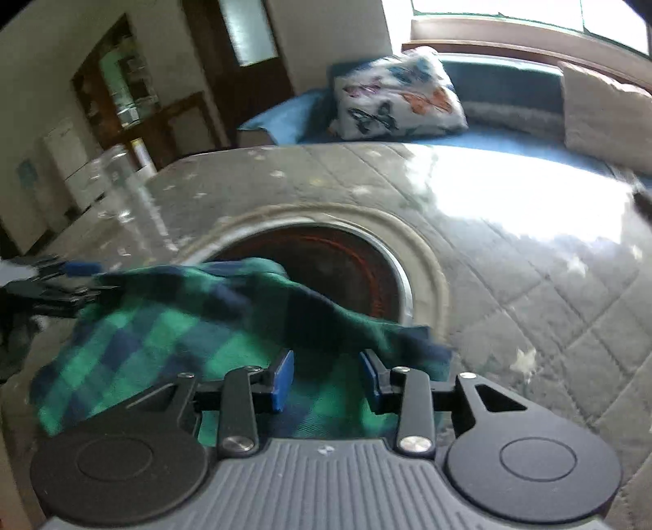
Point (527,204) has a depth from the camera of 276 mm.
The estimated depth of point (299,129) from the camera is 1426 mm.
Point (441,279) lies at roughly 233 mm from the camera.
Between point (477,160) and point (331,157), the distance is 222 mm.
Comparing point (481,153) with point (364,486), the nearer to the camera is point (364,486).
